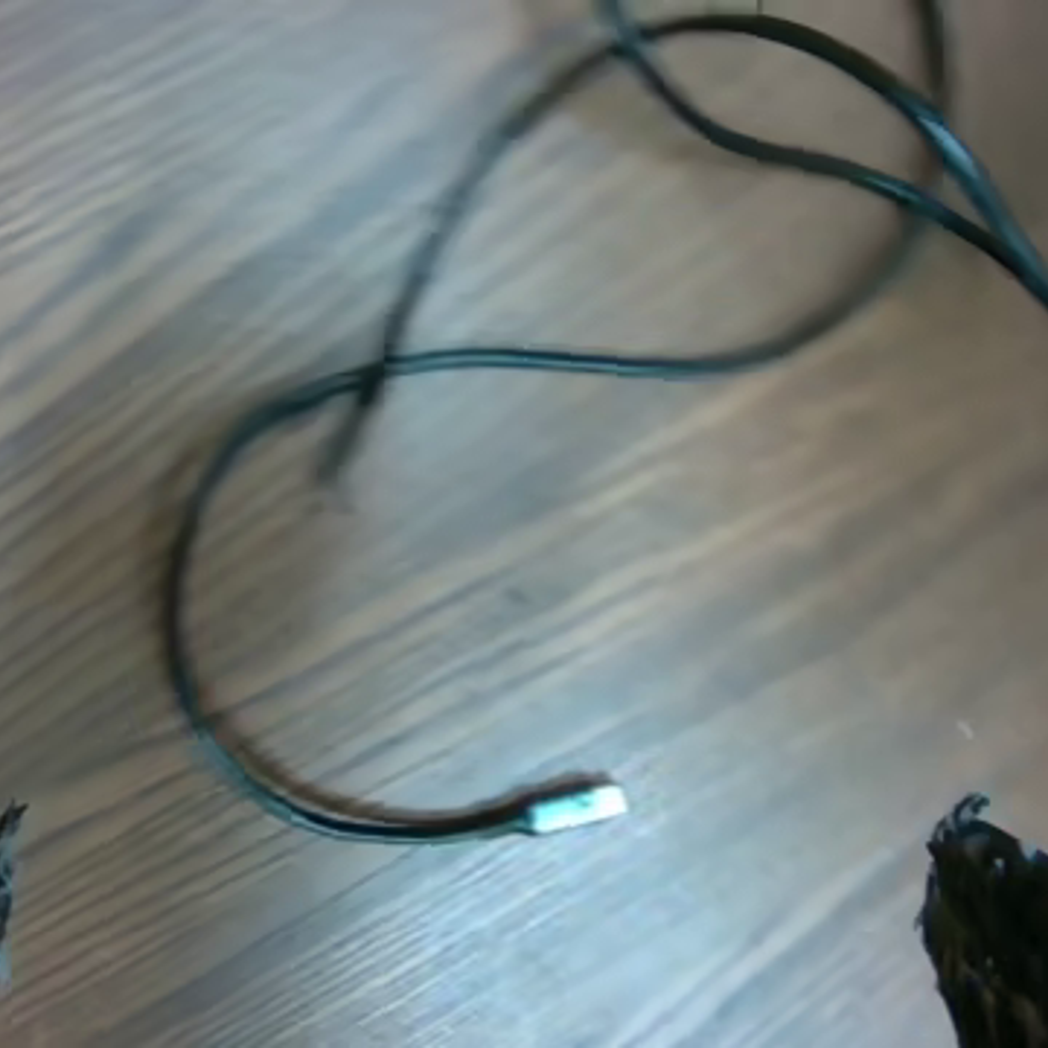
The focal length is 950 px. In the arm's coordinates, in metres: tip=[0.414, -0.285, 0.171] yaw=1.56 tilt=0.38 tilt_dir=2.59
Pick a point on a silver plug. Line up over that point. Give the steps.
Silver plug: at (580, 807)
Spot straight below the gripper: (352, 561)
Gap right in the image ≈ 0.069 m
Gap up in the image ≈ -0.079 m
Image right, in the arm's axes = (cos(yaw), sin(yaw)) = (cos(1.56), sin(1.56)) = (0.011, 1.000)
Image up, in the arm's axes = (-sin(yaw), cos(yaw)) = (-1.000, 0.011)
Move = gap right × image right + gap up × image up = 0.069 × (0.011, 1.000) + (-0.079) × (-1.000, 0.011) = (0.080, 0.068) m
New position = tip + move = (0.414, -0.285) + (0.080, 0.068) = (0.494, -0.217) m
Distance to move = √(0.080² + 0.068²) = 0.105 m
Lined up before moving (within 0.02 m)? 0.105 ≥ 0.02, so no
